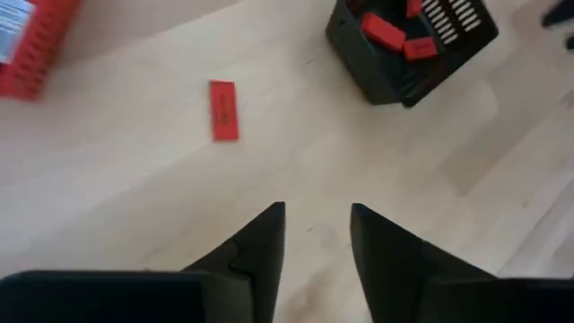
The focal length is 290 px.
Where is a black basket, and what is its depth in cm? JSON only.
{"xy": [393, 85], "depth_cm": 23.8}
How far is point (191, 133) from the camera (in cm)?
23.1
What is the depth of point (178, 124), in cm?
22.9
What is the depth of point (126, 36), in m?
0.223
